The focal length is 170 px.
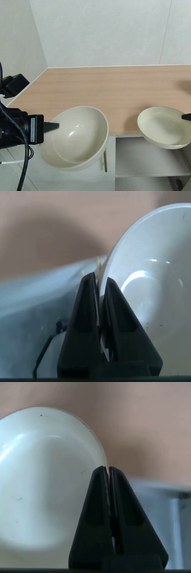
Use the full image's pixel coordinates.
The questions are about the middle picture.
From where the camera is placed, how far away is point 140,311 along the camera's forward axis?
18.6 centimetres

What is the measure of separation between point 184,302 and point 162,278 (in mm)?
35

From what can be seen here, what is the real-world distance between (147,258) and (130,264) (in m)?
0.021

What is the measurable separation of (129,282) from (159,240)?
1.93 inches

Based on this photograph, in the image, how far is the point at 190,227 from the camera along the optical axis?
0.156m

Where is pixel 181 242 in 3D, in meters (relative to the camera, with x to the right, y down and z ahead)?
(0.082, -0.042, 0.169)

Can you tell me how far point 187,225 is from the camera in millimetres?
153

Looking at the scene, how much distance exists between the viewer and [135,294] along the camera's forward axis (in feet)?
0.609

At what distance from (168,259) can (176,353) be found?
0.096 m

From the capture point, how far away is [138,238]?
0.151 m

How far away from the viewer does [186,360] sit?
17.3 cm

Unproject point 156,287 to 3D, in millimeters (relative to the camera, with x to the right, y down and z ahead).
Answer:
(67, 2, 193)

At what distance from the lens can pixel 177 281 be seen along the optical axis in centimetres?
19.2

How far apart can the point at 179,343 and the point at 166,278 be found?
0.229 ft

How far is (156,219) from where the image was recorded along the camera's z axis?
137mm

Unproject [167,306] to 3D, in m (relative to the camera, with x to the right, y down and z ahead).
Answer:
(0.080, 0.022, 0.195)

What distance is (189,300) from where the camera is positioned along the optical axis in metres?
0.191

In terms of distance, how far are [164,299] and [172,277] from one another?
0.025 meters
